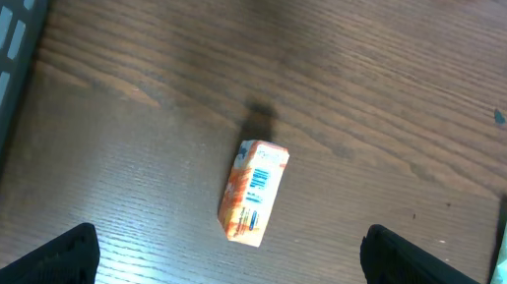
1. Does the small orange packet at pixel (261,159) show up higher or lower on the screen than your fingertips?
higher
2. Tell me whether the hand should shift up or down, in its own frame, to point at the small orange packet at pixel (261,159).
down
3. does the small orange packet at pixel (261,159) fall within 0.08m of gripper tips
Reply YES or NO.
NO
